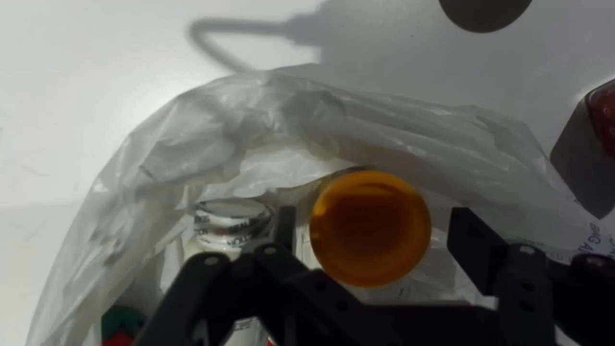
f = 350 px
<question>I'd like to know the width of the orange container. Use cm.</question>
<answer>5 centimeters.</answer>
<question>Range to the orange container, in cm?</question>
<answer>15 centimeters.</answer>
